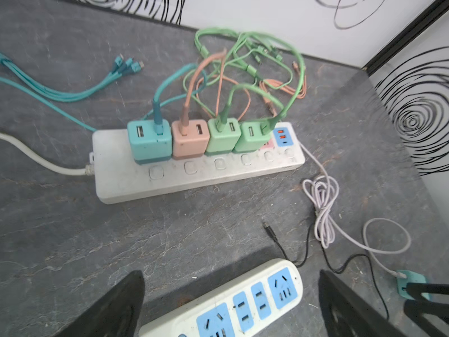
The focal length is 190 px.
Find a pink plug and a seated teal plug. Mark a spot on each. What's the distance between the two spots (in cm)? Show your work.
Pink plug: at (190, 136), depth ≈ 20.6 cm
Seated teal plug: at (149, 139), depth ≈ 18.8 cm
Offset in the image plane ≈ 3.7 cm
Depth offset = 20.6 - 18.8 = 1.8 cm
Total distance = √(offset in the image plane² + depth offset²) = √(3.7² + 1.8²) = 4.1 cm
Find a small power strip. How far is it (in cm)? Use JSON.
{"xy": [227, 309], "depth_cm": 20.2}
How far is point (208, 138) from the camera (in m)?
0.216
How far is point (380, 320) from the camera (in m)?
0.063
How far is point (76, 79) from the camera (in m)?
0.262
